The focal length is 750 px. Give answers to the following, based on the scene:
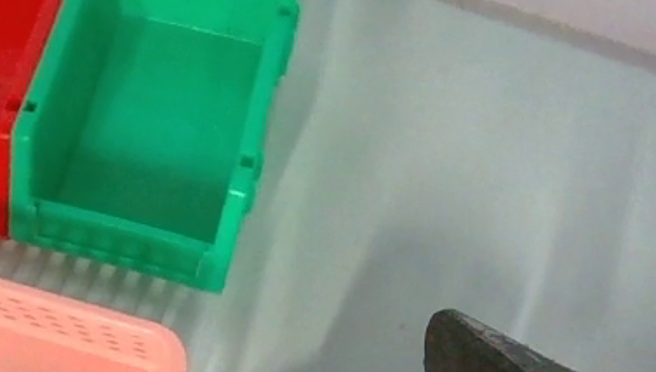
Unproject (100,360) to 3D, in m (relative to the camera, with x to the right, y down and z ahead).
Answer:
(-0.125, 0.096, 0.394)

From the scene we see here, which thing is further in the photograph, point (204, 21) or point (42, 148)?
point (204, 21)

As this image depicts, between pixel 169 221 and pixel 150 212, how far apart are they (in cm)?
1.3

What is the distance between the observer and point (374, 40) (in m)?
0.497

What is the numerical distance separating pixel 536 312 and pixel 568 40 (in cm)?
18.9

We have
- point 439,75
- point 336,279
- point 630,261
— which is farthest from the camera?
point 439,75

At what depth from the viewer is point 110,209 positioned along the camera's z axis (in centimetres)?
42.4

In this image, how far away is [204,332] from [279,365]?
1.78 inches

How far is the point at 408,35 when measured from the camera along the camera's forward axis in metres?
0.501

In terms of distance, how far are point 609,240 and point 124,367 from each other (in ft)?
0.950

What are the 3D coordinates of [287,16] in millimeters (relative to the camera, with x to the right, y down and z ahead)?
(-23, -90, 406)

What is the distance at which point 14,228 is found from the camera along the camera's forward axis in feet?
1.243

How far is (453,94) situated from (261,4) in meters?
0.134

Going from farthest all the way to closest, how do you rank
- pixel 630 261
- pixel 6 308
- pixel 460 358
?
pixel 630 261 → pixel 6 308 → pixel 460 358

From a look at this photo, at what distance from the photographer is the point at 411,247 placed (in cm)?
44.7

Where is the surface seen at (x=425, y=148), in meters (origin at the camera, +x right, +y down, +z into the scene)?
(0.056, -0.022, 0.472)

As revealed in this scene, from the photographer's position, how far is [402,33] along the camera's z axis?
19.72 inches

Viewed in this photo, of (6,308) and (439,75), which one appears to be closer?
(6,308)

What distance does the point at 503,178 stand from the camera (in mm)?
472

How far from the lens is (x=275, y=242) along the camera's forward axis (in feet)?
1.431

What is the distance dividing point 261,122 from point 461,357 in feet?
0.855

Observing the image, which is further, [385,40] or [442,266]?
[385,40]

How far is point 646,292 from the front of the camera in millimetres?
457
